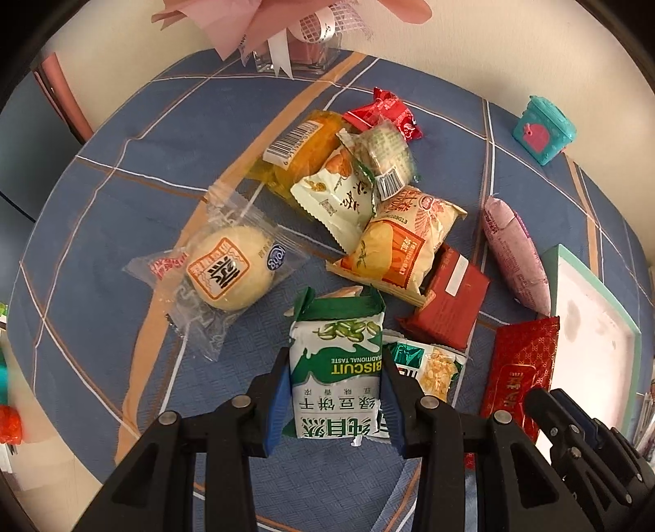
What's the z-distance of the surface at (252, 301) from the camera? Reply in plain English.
Estimated at 5.6 inches.
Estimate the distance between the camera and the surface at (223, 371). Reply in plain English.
Roughly 6.0 inches.
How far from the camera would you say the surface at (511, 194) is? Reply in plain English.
8.2 inches, roughly.
